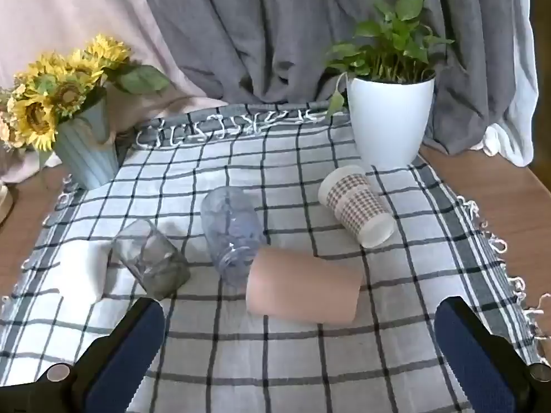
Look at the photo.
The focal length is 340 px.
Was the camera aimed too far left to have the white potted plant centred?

yes

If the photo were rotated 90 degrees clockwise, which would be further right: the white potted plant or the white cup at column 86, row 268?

the white potted plant

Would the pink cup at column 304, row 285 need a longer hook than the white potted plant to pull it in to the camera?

no

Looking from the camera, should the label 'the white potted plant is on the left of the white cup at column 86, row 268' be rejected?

yes

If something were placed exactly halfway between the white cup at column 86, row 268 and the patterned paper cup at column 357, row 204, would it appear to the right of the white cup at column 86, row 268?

yes

